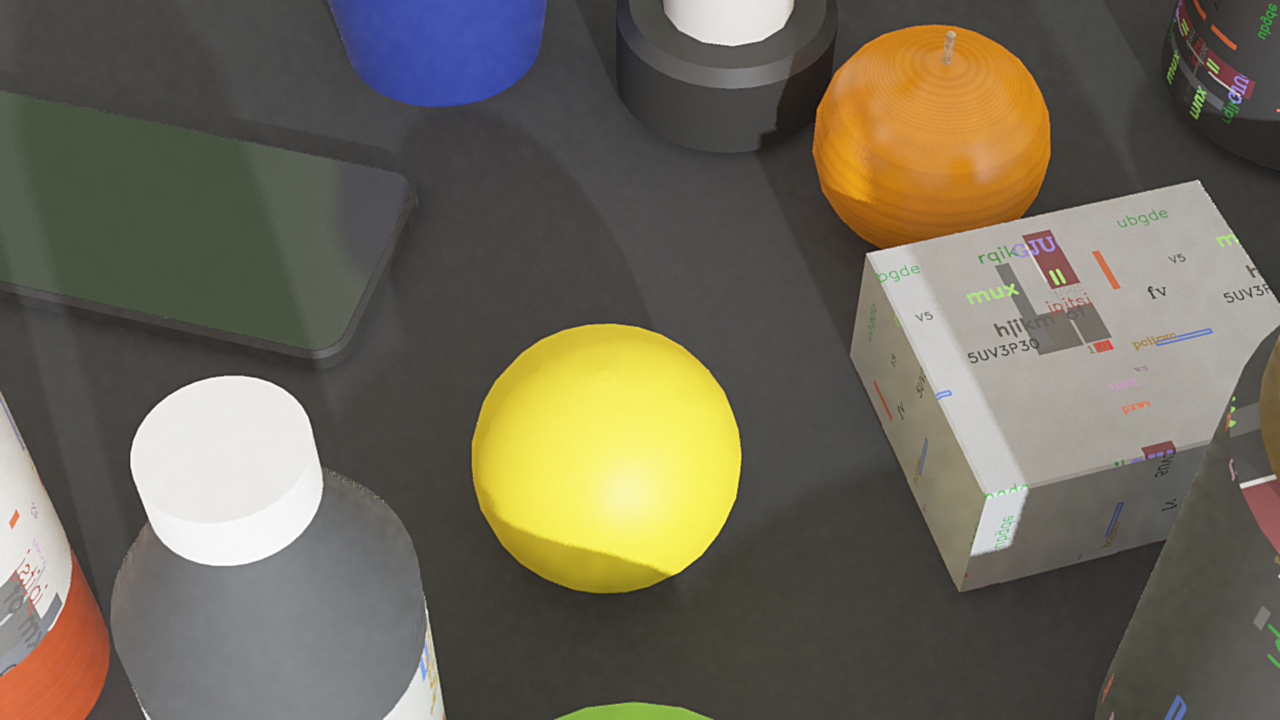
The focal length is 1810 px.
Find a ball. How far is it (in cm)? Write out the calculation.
Location: (606, 458)
Edges: (511, 364), (701, 554)
Size in the image = √((701 − 511)² + (554 − 364)²) = 269 px
Real size ≈ 6.5 cm
Depth = focal length × real size / size in the image = 1810 × 6.5 / 269 = 43.7 cm
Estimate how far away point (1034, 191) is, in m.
0.51
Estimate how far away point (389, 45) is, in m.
0.55
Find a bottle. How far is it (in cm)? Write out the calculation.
Location: (265, 573)
Edges: (130, 548), (413, 548)
Size in the image = 413 − 130 = 283 px
Real size ≈ 5.1 cm
Depth = focal length × real size / size in the image = 1810 × 5.1 / 283 = 32.6 cm
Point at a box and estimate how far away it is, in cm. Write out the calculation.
Location: (1059, 374)
Edges: (1035, 216), (1121, 550)
Size in the image = √((1121 − 1035)² + (550 − 216)²) = 345 px
Real size ≈ 9.1 cm
Depth = focal length × real size / size in the image = 1810 × 9.1 / 345 = 47.7 cm
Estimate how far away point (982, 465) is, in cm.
43.4
